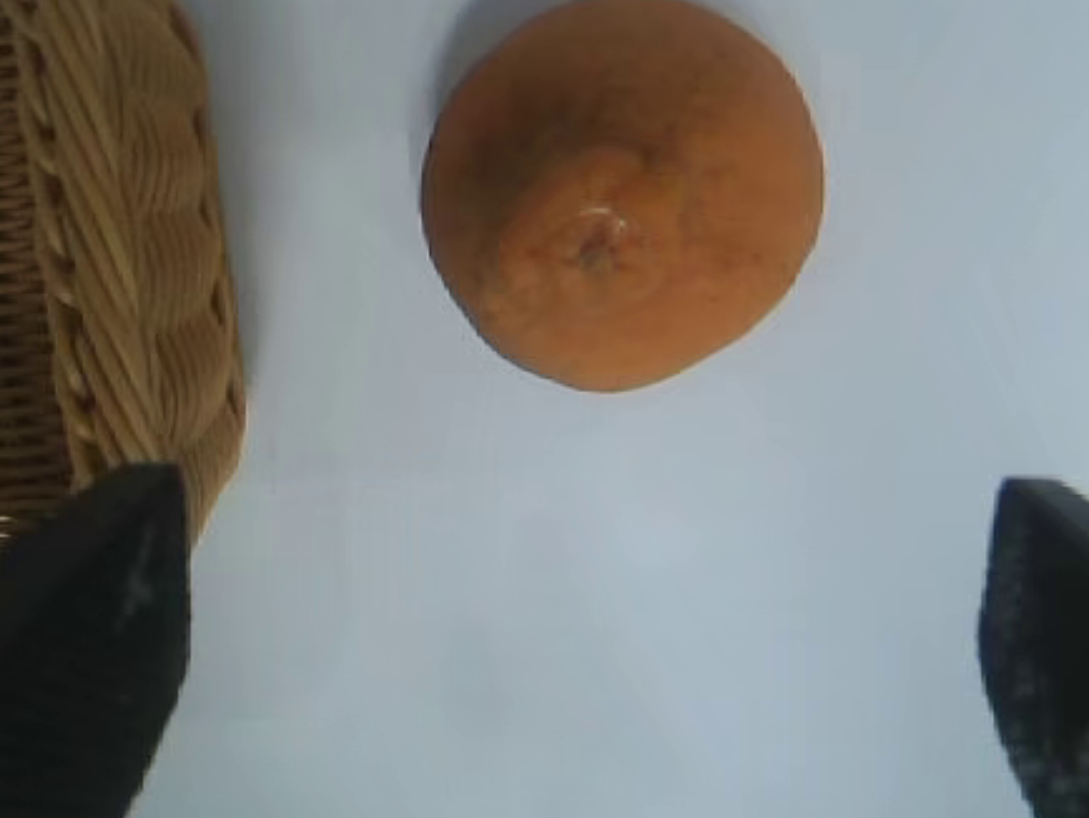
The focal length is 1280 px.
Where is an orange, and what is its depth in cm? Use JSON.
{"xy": [621, 189], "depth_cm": 22.6}
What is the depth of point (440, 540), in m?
0.316
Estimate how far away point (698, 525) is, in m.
0.304
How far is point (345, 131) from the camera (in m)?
0.306
